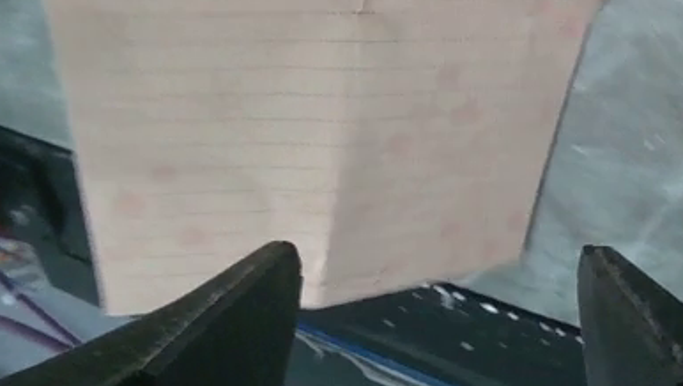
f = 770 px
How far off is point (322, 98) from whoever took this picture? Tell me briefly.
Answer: The camera is separated from point (322, 98) by 20.9 cm.
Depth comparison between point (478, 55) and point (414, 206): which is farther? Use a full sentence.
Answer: From the camera's viewpoint, the farther of point (478, 55) and point (414, 206) is point (414, 206).
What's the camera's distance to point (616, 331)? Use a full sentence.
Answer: From the look of it, point (616, 331) is 10.2 cm from the camera.
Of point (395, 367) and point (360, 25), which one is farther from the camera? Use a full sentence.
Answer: Between point (395, 367) and point (360, 25), the one that lies farther from the camera is point (395, 367).
